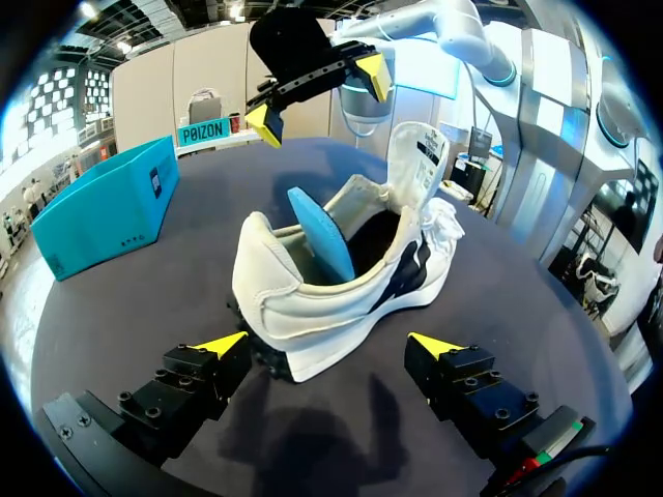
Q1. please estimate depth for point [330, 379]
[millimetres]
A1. Around 158 mm

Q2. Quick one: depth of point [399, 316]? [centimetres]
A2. Around 21.0 cm

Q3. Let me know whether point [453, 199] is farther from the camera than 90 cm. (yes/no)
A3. No

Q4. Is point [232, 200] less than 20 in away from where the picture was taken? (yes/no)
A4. Yes

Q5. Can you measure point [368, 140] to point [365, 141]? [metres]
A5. Around 0.041 m

